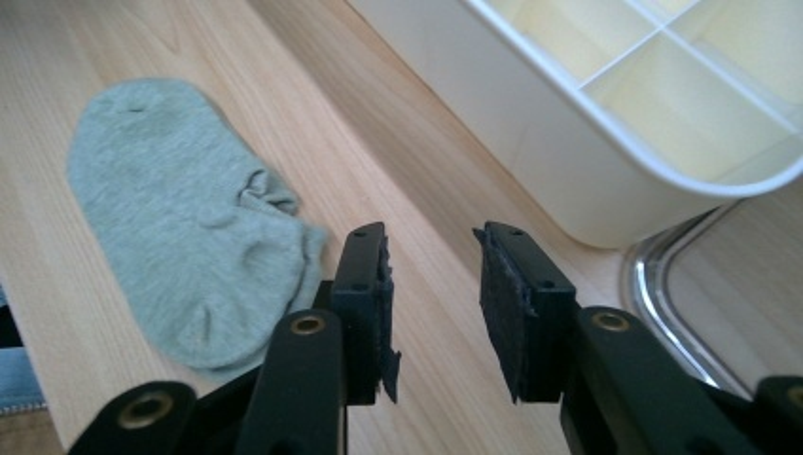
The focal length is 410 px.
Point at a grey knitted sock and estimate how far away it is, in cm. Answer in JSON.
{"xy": [211, 249], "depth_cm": 18.2}
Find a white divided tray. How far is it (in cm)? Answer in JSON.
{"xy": [627, 99], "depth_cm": 18.2}
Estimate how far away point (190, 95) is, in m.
0.201
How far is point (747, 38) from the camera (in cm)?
18.8
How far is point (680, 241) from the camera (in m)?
0.174
